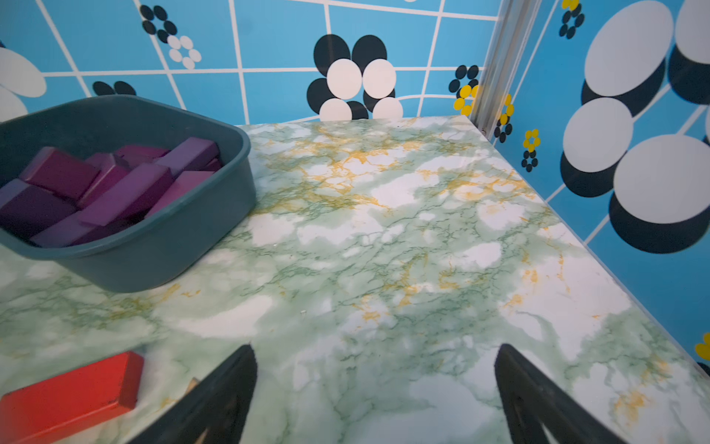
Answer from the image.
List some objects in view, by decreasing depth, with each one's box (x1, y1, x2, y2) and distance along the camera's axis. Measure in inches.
purple block: [114, 145, 169, 159], 11.8 in
purple block: [154, 137, 219, 177], 9.8 in
purple block: [145, 171, 214, 218], 8.6 in
purple block: [77, 153, 130, 209], 8.5 in
purple block: [78, 164, 173, 226], 7.9 in
teal plastic basin: [0, 95, 256, 292], 6.9 in

